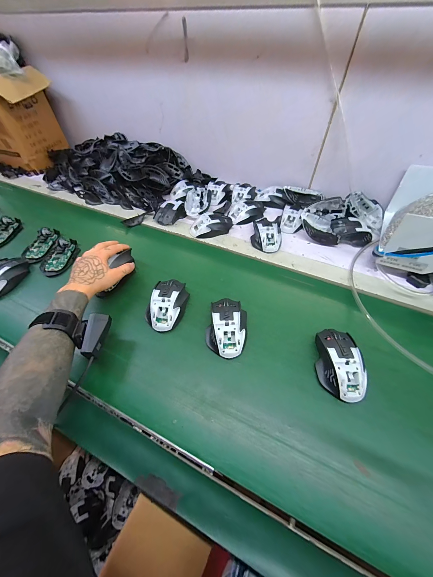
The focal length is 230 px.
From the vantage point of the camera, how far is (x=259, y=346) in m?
0.419

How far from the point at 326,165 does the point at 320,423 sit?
596mm

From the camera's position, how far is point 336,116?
512 mm

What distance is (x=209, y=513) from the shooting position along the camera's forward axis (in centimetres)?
28.2

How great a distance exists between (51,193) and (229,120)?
2.035 ft

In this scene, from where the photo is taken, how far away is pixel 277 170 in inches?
25.87

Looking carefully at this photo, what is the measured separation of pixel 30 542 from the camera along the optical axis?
14.9cm

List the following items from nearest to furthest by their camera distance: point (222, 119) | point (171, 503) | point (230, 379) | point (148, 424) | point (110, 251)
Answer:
point (171, 503)
point (148, 424)
point (230, 379)
point (110, 251)
point (222, 119)

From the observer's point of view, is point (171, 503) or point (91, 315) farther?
point (91, 315)

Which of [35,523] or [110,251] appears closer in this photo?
[35,523]

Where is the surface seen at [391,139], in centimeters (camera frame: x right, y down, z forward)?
(41.2, -35.3, 53.7)

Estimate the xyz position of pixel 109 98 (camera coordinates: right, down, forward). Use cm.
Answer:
(-34.0, -60.8, 72.5)

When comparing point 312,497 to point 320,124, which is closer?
point 312,497

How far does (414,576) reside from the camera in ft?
0.818

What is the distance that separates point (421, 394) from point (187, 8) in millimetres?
879

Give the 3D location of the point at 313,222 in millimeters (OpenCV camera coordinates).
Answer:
(249, -169, 583)

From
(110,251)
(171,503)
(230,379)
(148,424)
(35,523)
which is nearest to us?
(35,523)

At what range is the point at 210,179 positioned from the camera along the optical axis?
0.753 meters

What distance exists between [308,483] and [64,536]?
0.279 m

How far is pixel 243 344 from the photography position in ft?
1.345

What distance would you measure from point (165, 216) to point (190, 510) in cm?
59.3

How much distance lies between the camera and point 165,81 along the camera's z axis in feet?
2.021

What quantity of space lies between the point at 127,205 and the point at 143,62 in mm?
366
